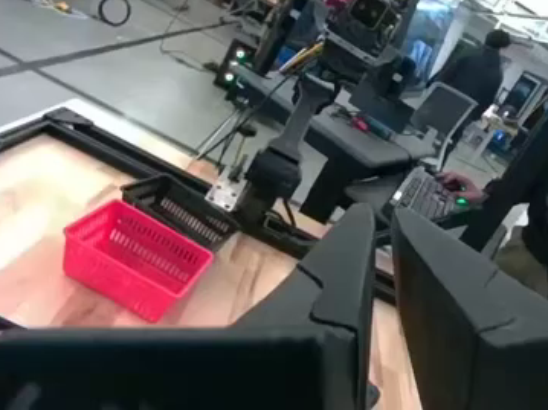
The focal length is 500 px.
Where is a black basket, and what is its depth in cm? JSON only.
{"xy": [159, 195], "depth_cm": 64.0}
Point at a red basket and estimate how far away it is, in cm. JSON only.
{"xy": [125, 273], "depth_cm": 48.8}
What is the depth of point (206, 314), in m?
0.53
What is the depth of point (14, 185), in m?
0.55
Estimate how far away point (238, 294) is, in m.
0.58
